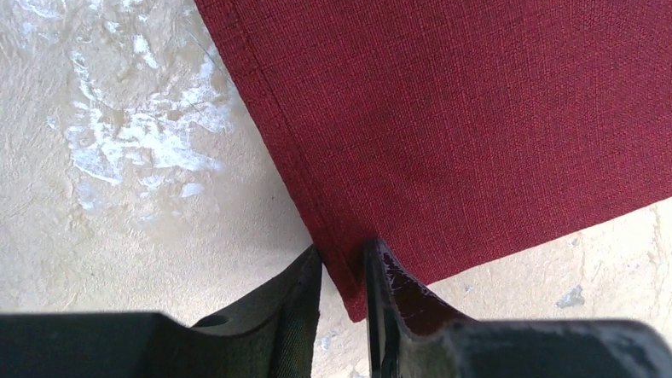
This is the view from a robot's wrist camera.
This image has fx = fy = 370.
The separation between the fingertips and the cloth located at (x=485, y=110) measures 7.5 cm.
